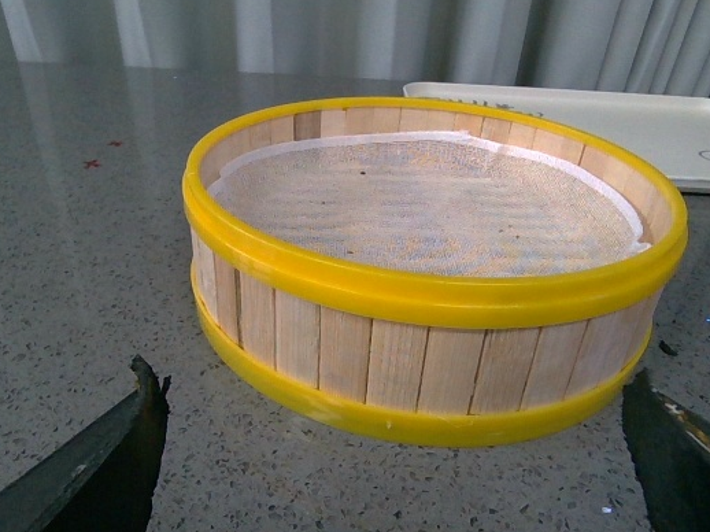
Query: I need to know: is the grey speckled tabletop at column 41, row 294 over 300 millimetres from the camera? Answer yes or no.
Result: No.
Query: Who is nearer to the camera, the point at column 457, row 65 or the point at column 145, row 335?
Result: The point at column 145, row 335.
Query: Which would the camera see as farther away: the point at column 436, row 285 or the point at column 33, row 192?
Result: The point at column 33, row 192.
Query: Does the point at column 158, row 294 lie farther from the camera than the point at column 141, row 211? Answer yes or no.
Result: No.
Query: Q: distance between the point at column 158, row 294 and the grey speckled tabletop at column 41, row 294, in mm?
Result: 55 millimetres.
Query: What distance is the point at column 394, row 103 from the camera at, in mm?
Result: 346 millimetres.
